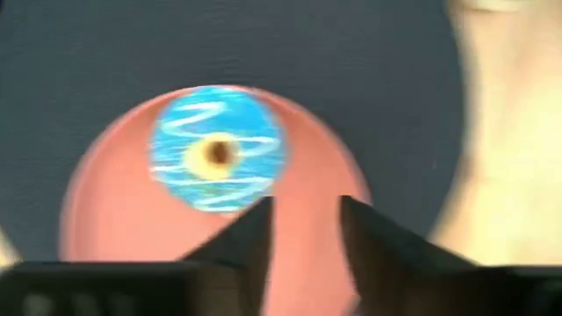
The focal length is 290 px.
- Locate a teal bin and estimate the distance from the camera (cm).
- I can't see the teal bin here.
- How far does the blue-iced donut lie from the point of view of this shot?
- Around 17.7cm
